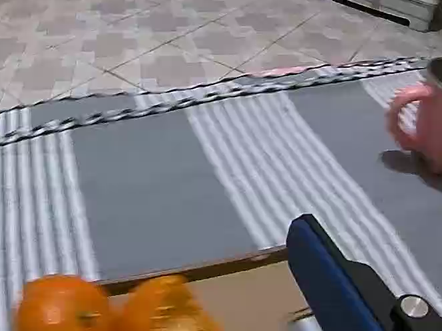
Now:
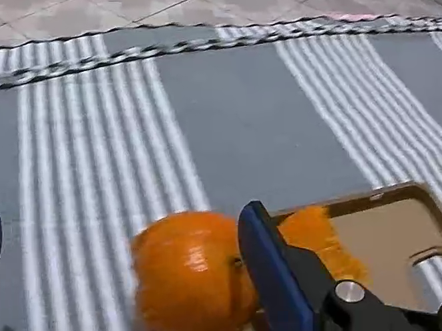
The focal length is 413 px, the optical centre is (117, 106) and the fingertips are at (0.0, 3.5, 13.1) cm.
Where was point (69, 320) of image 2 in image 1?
out of view
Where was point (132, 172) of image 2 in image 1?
[35, 236]
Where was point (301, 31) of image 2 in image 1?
[216, 94]
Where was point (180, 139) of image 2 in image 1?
[80, 206]
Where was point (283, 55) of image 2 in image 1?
[192, 121]
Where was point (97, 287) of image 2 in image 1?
out of view
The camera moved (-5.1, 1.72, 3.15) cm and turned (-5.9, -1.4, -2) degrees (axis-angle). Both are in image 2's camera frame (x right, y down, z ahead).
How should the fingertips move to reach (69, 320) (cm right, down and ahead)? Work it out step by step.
In image 1: out of view, so can't triangulate
Estimated depth ≈ 14.2 cm
Right of the camera ≈ -1.8 cm
Down from the camera ≈ 8.2 cm
Offset = (right, down, depth) - fingertips = (-1.8, 8.2, 14.2) - (0.0, 3.5, 13.1) = (-1.8, 4.7, 1.1) cm
Would the fingertips close on that exact spot? no
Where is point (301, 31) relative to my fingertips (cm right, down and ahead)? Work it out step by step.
In image 1: (216, 94)
Lens distortion: too large to triangulate
Estimated depth ≈ 28.7 cm
Right of the camera ≈ 13.9 cm
Down from the camera ≈ -5.7 cm
Offset = (right, down, depth) - fingertips = (13.9, -5.7, 28.7) - (0.0, 3.5, 13.1) = (13.9, -9.2, 15.6) cm
Would the fingertips close on that exact spot? no
